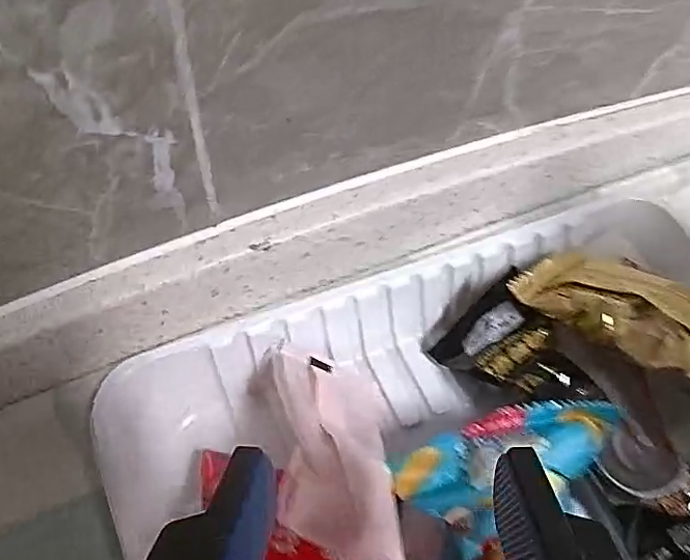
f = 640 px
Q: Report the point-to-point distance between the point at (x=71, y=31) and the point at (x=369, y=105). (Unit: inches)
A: approximately 4.4 in
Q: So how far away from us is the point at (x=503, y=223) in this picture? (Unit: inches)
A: approximately 11.2 in
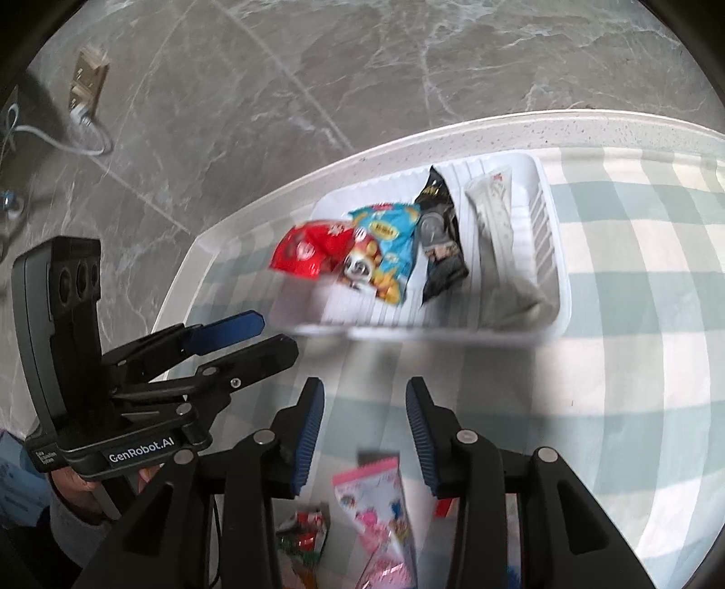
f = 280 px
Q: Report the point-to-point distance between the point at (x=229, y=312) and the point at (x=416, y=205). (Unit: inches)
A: approximately 12.2 in
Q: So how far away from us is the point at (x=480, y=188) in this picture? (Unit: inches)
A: approximately 7.6 in
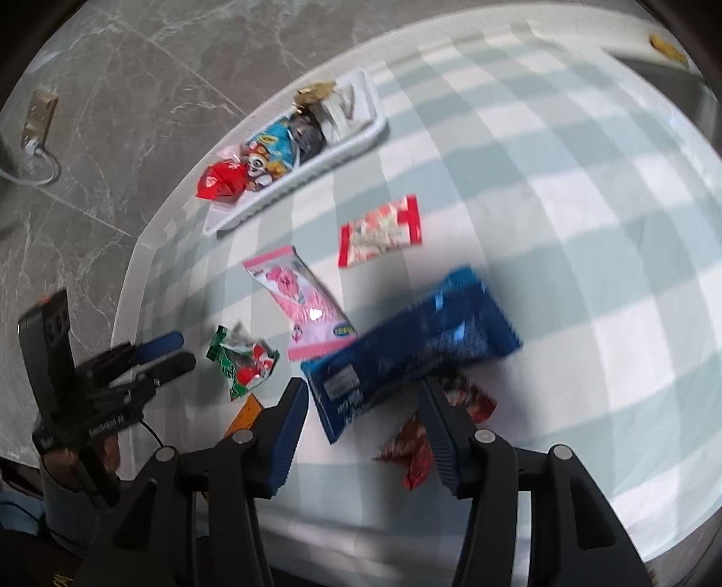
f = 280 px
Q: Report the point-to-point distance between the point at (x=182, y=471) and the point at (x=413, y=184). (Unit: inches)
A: approximately 8.7 in
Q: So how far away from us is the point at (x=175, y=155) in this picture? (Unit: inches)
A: approximately 14.0 in
